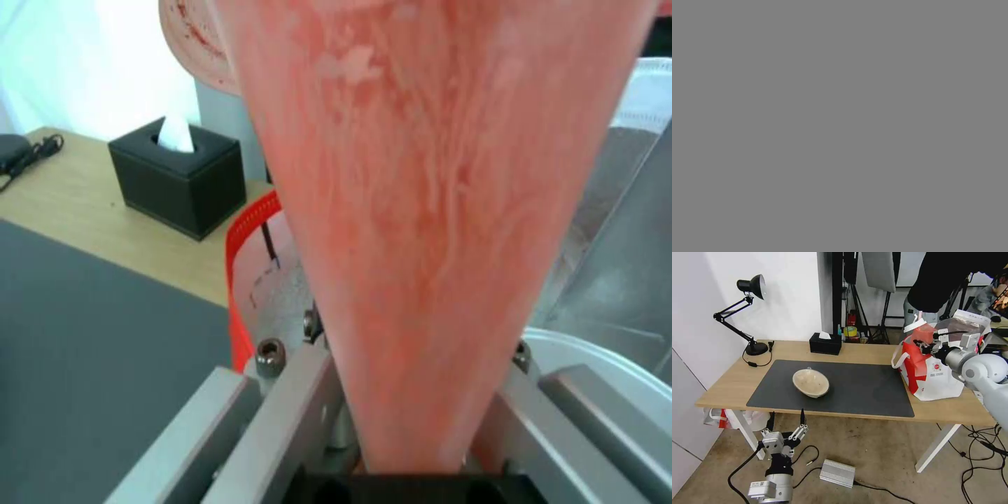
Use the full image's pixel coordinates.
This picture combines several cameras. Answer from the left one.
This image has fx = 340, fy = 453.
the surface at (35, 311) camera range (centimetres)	47
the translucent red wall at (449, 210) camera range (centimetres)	5
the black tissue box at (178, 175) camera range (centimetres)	53
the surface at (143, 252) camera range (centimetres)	55
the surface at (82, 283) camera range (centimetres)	50
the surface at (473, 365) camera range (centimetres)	6
